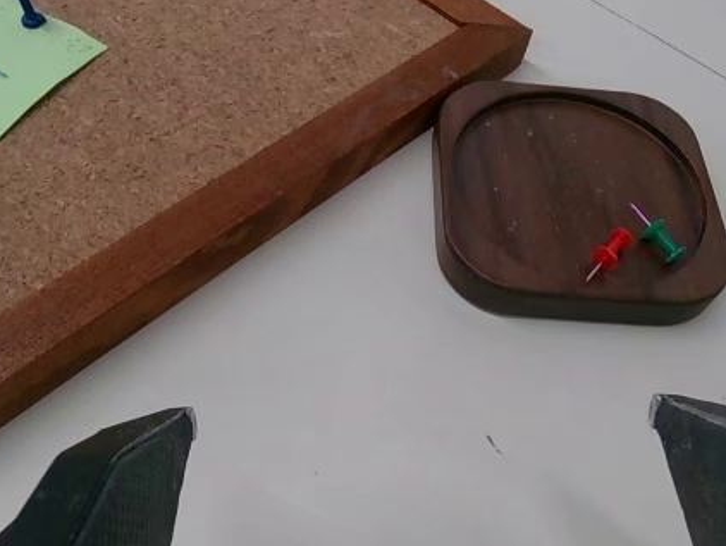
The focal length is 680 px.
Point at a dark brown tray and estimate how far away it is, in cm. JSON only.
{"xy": [542, 166], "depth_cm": 21.5}
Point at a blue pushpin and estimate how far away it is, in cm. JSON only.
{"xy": [28, 11], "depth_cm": 21.9}
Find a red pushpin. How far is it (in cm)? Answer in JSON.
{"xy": [611, 254], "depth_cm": 19.1}
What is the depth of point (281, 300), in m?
0.193
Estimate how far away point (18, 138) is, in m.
0.198
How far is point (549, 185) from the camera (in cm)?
21.1
